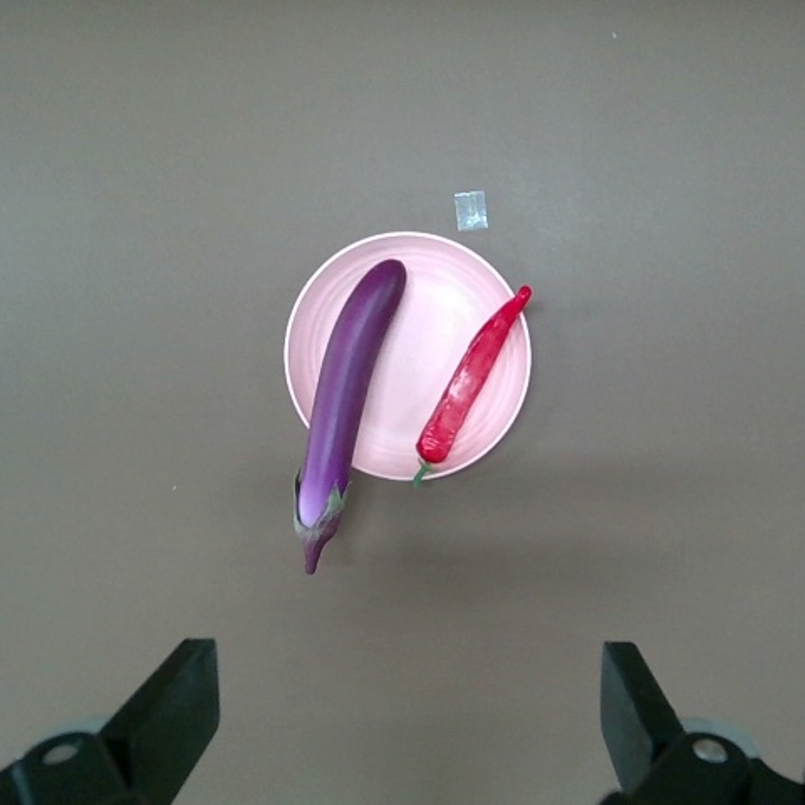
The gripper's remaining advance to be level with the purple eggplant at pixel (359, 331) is 33.3 centimetres.
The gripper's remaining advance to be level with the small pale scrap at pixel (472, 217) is 37.1 centimetres.
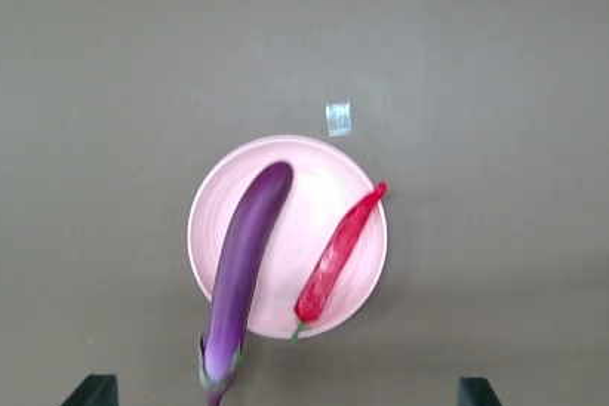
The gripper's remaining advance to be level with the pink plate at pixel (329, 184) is 41.2 centimetres.
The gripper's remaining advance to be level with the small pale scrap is 42.5 centimetres.
